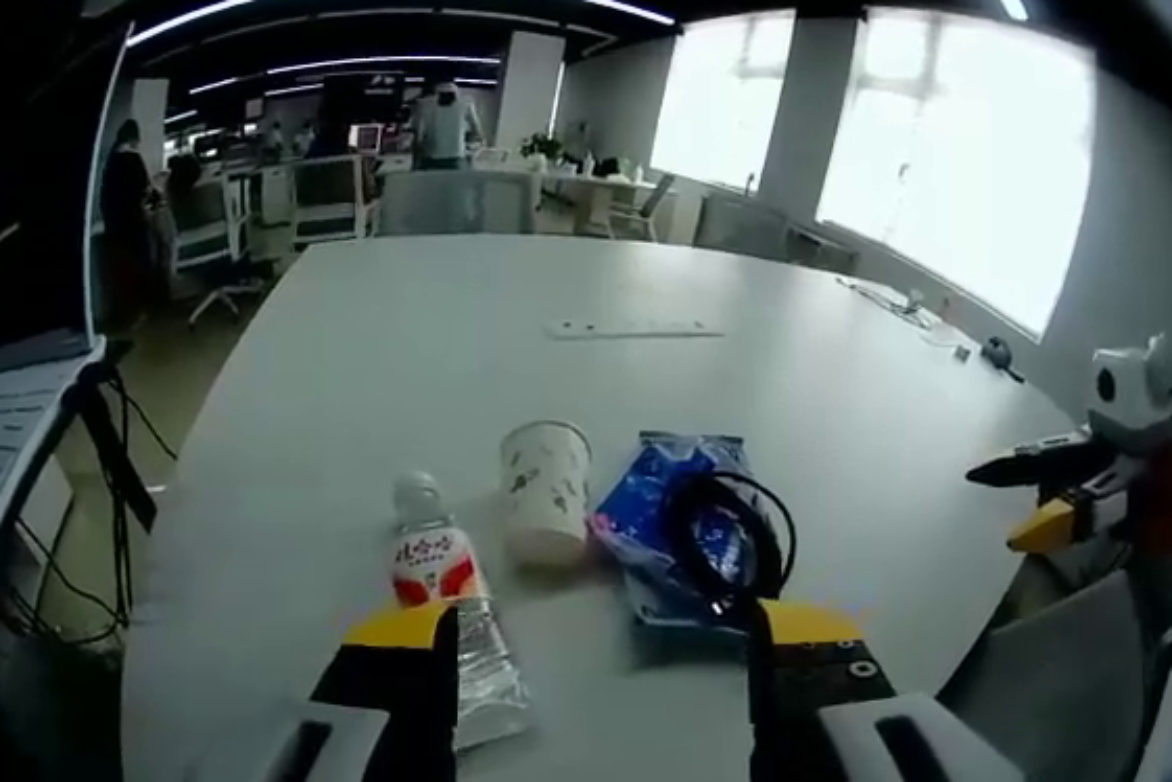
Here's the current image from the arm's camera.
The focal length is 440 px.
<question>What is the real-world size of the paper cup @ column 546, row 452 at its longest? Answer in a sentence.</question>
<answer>It measures roughly 0.09 m.</answer>
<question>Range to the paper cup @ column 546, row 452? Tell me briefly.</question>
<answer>0.28 m from the camera.</answer>
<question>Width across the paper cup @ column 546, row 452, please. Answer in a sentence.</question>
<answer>That'd be about 0.05 m.</answer>
